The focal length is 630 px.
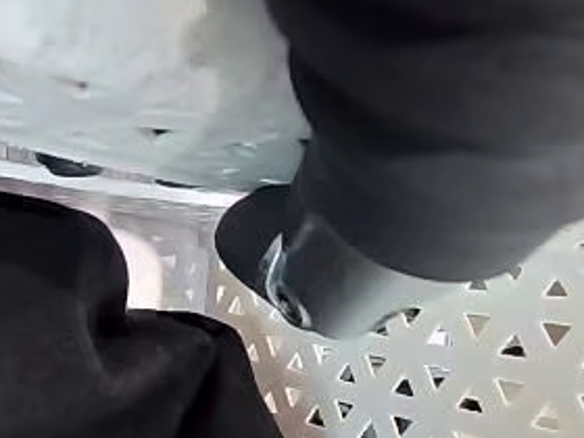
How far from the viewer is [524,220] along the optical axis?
0.250 ft

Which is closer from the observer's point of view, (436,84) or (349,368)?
(436,84)

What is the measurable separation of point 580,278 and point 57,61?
13.0 centimetres

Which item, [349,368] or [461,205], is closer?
[461,205]

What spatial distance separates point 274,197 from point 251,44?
3.8cm

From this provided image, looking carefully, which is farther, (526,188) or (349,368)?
(349,368)

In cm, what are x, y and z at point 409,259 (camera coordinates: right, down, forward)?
(1.5, 0.5, 8.7)

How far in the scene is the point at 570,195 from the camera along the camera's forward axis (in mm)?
73

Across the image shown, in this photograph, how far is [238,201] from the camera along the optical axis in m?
0.118

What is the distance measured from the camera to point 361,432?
0.192m

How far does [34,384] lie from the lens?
0.325 feet

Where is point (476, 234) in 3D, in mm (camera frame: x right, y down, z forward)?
(21, 1, 78)

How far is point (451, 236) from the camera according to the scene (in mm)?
79

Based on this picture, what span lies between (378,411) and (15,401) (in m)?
0.116

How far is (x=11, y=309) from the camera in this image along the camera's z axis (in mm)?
97

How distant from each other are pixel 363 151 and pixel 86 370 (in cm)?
6.3

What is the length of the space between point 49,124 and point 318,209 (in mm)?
38

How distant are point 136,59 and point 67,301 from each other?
0.176 feet

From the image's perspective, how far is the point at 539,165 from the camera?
0.068m

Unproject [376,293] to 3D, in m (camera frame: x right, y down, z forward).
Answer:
(0.012, 0.011, 0.098)

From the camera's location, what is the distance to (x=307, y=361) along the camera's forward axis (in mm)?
207
